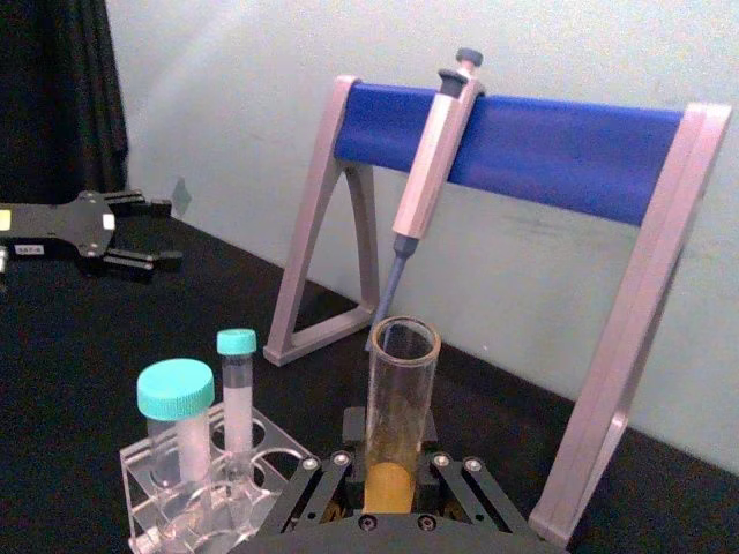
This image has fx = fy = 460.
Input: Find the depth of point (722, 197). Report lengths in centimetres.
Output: 33.5 centimetres.
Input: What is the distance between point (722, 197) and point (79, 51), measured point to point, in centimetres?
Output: 99.6 centimetres.
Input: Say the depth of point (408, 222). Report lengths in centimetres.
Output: 32.8 centimetres.
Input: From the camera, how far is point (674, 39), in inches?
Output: 13.0 inches.
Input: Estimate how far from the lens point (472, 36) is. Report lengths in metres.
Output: 0.425 metres.
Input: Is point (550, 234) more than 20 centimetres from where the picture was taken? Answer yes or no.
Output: Yes.
